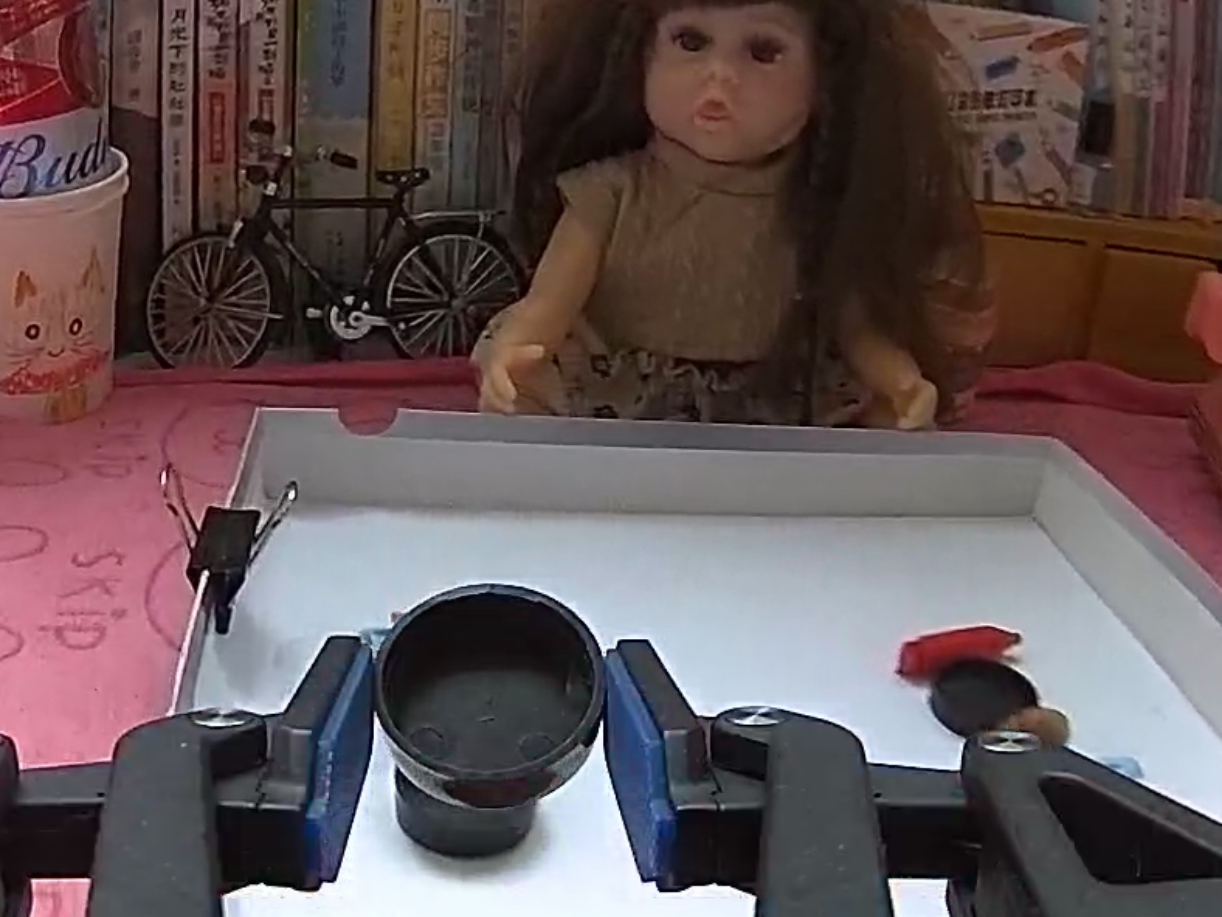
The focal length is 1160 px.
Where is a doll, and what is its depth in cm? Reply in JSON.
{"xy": [740, 190], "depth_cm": 43.3}
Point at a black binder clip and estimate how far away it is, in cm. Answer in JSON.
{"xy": [224, 546], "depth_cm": 29.7}
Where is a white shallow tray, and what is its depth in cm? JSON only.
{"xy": [776, 568], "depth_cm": 37.4}
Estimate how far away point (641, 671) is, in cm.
13.5
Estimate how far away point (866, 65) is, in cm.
40.1
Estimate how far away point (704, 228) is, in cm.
44.0
